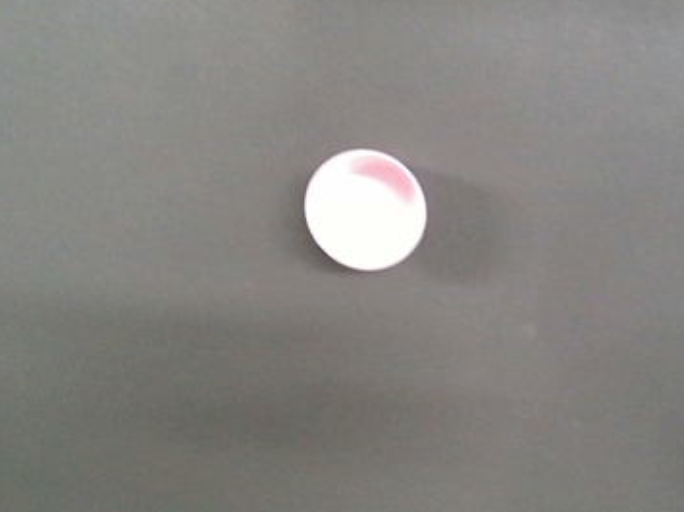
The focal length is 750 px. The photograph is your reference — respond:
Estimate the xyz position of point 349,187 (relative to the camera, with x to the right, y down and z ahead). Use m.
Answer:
(0.007, -0.049, 0.547)

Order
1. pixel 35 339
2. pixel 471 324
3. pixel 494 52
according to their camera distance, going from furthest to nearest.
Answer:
pixel 35 339, pixel 471 324, pixel 494 52

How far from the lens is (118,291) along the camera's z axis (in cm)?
60.2

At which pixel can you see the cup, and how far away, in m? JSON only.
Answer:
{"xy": [367, 210], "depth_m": 0.548}

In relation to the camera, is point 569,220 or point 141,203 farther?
point 141,203

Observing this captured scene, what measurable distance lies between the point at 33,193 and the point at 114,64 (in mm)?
119

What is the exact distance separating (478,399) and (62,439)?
34.2 centimetres

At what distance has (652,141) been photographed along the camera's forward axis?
1.714ft

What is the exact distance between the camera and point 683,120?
517 millimetres

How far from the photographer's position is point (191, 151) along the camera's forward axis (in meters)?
0.574

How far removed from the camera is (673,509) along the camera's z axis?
56.5 cm

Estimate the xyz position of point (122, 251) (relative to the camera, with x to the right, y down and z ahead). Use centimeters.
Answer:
(-16.8, -0.3, 59.6)

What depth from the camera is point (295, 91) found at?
55.5cm

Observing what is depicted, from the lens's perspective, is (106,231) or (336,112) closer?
(336,112)

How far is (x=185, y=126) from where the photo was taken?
0.572 m

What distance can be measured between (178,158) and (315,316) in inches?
6.18

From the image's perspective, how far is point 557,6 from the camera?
20.39 inches

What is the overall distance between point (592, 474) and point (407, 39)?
14.32 inches
